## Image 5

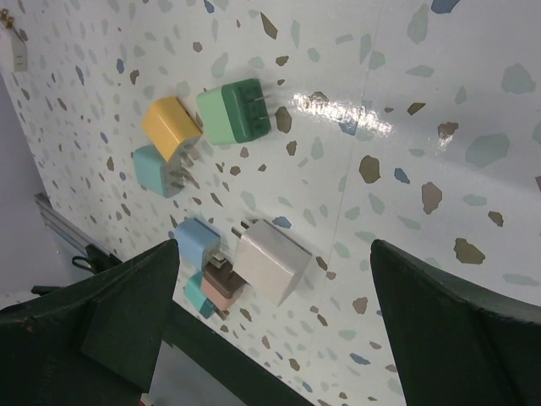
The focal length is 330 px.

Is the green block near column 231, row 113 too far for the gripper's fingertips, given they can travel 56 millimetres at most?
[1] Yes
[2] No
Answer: 1
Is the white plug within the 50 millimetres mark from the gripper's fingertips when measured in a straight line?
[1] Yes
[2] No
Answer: 2
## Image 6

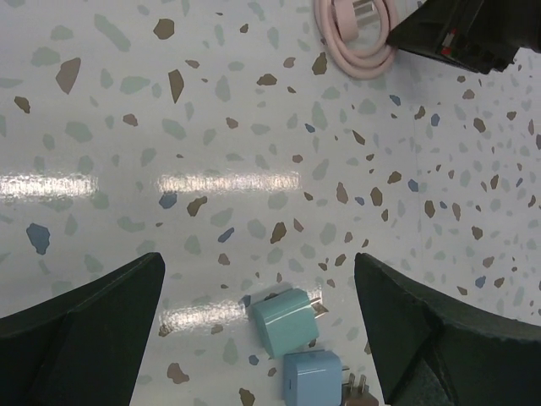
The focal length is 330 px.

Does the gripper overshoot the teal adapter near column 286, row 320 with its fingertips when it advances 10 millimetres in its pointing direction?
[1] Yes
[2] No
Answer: 2
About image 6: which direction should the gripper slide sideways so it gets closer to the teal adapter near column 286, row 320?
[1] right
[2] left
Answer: 1
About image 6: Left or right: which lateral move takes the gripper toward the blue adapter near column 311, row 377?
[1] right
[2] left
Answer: 1
